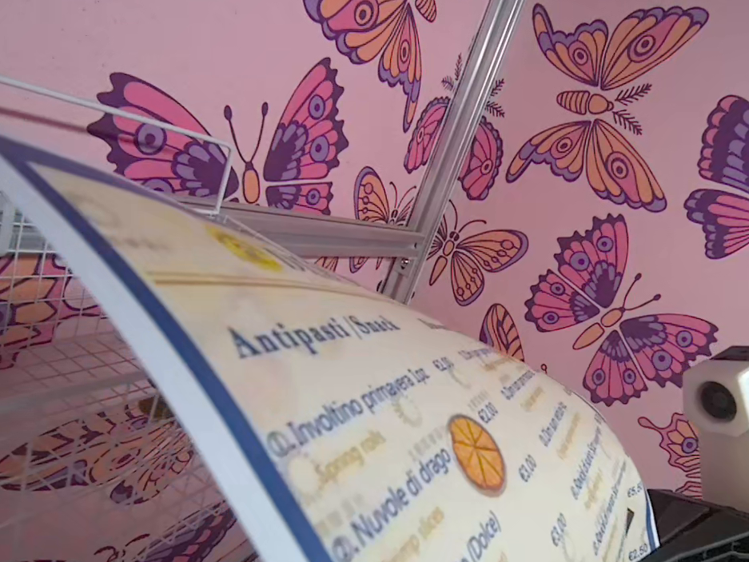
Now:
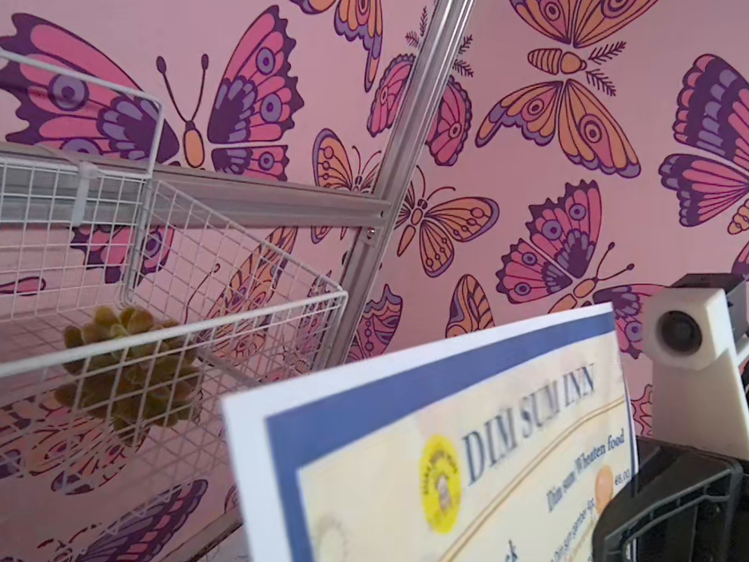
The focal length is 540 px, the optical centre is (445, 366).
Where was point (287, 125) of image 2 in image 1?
[333, 163]
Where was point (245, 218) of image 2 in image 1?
[296, 249]
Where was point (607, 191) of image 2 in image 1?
[633, 224]
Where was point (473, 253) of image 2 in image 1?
[503, 282]
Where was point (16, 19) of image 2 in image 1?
[113, 77]
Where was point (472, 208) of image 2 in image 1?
[502, 240]
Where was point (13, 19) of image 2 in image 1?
[111, 77]
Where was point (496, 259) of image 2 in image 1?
[525, 289]
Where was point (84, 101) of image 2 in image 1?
[162, 146]
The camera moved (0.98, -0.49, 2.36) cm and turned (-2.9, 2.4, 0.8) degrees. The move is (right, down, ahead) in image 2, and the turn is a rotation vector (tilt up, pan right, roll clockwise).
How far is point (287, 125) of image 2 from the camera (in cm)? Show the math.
Same point in image 1: (333, 163)
Lens distortion: small, but non-square pixels can throw off triangulation
Depth by eye ≈ 49.9 cm
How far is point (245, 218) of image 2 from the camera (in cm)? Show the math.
Same point in image 1: (296, 249)
Lens distortion: small, but non-square pixels can throw off triangulation
Depth by eye ≈ 43.7 cm
